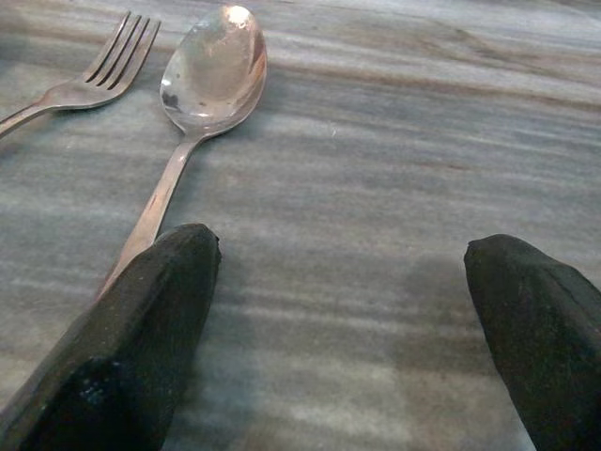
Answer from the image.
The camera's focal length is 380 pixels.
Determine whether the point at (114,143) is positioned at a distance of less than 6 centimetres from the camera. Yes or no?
no

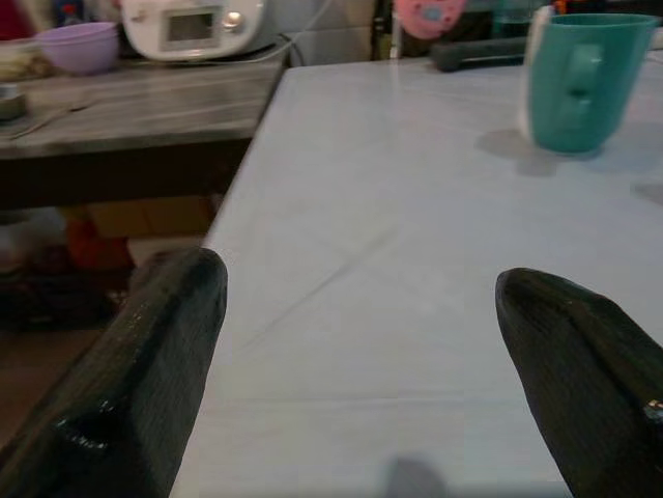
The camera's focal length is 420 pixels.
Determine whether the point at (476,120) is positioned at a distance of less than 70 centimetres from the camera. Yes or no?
yes

